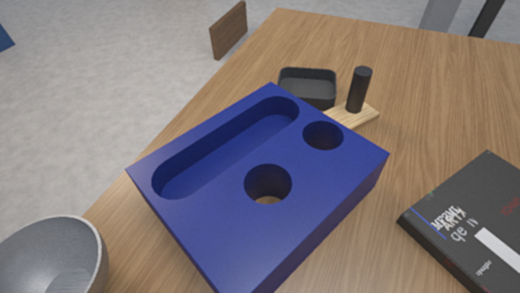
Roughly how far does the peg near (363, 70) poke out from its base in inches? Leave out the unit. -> 2.3
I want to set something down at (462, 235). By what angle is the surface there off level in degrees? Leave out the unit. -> 0
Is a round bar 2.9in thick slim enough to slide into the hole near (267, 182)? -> no
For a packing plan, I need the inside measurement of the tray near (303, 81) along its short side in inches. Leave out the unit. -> 2.7
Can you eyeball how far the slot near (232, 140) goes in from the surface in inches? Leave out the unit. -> 1.2
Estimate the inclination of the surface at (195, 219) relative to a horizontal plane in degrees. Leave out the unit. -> 0
